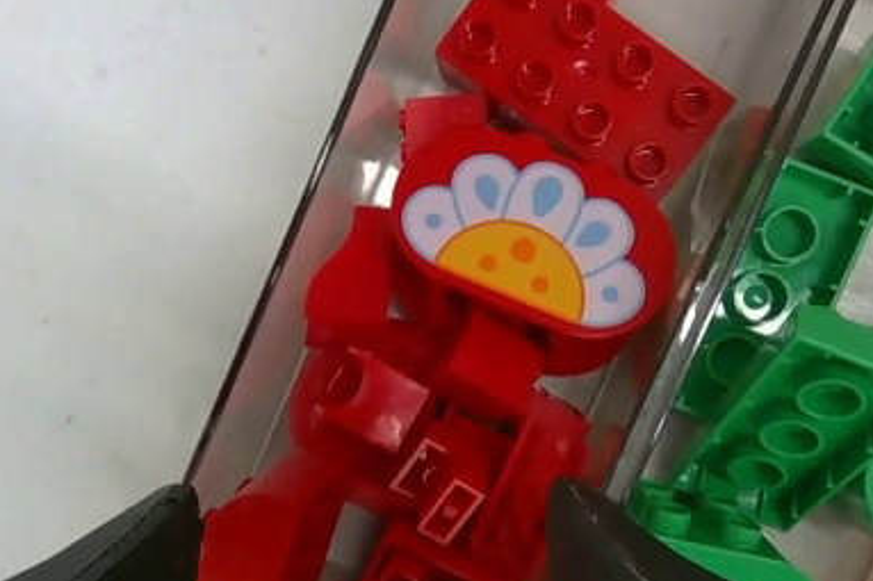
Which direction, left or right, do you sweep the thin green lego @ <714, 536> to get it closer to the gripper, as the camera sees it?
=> left
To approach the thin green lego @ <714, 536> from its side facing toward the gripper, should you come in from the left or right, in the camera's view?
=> left
